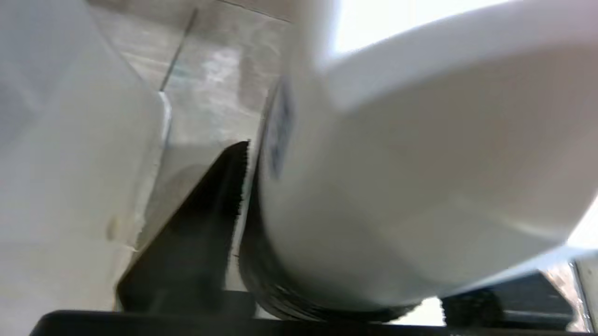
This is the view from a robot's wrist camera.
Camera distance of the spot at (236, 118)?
290mm

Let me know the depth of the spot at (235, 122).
289mm

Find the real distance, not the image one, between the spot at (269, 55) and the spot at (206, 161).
149mm

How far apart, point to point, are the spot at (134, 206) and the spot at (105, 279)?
53mm

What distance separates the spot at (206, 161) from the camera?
263mm

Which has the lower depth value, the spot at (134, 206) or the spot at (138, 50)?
the spot at (134, 206)

